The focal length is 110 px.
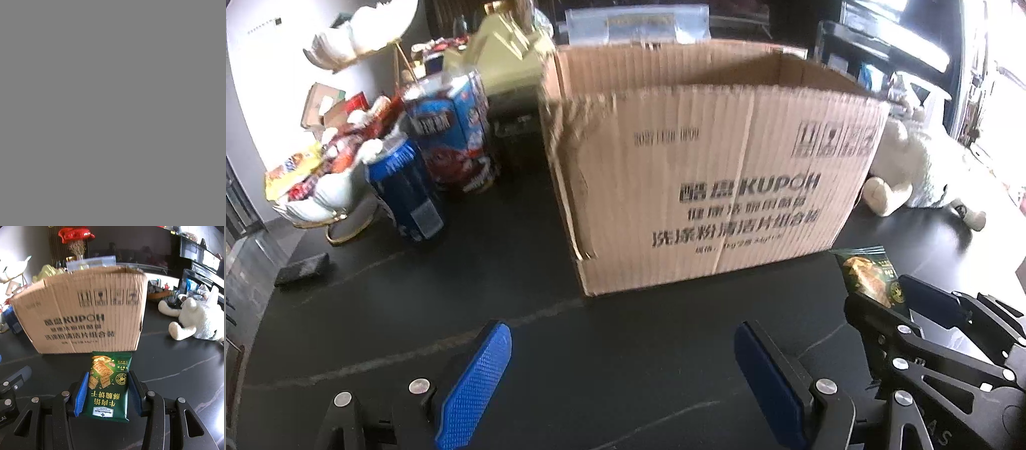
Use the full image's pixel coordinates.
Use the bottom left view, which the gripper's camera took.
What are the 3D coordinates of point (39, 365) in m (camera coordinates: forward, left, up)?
(0.198, 0.168, -0.062)

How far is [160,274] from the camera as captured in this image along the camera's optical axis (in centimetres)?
107.7

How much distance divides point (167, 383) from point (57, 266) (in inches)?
74.32

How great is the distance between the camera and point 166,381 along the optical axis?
17.2cm

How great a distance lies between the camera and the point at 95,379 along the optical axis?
4.33 inches

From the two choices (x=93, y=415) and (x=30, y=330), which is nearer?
(x=93, y=415)

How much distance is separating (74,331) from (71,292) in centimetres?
7.1

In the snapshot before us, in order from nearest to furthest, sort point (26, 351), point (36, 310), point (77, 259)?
point (36, 310), point (26, 351), point (77, 259)

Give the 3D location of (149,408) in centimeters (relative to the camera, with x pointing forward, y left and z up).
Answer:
(6.1, -2.8, -5.0)

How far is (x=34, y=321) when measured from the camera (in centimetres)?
15.0

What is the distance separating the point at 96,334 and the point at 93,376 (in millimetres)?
86

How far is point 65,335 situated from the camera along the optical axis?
179 millimetres

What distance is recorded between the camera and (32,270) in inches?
69.21

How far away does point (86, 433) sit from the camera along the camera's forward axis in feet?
0.362

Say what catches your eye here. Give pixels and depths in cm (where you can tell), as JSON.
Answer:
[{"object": "green foil cracker packet", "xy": [108, 386], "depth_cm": 10.5}, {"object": "white plush toy", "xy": [199, 319]}, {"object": "brown cardboard box", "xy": [80, 315], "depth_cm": 15.2}]

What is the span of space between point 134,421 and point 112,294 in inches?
7.49

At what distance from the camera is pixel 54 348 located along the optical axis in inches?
7.96

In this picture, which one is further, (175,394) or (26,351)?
(26,351)
